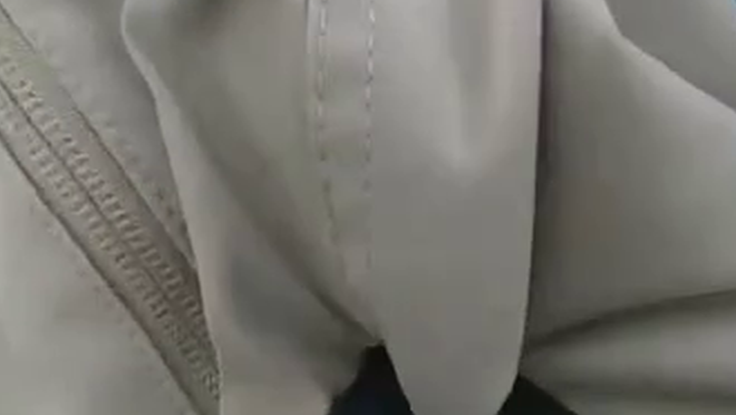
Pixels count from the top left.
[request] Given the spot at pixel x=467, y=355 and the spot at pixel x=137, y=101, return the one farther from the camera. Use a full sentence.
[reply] Checking the spot at pixel x=467, y=355 against the spot at pixel x=137, y=101, the farther from the camera turns out to be the spot at pixel x=137, y=101.
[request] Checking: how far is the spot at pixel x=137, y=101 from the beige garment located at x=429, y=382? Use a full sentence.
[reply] The vector from the spot at pixel x=137, y=101 to the beige garment located at x=429, y=382 has a length of 6.1 cm.
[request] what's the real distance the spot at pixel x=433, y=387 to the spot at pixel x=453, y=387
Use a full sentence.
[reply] Measured point to point, the spot at pixel x=433, y=387 and the spot at pixel x=453, y=387 are 0.3 cm apart.
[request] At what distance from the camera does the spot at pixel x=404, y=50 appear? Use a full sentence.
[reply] Relative to the camera, the spot at pixel x=404, y=50 sits at a depth of 8.9 cm.
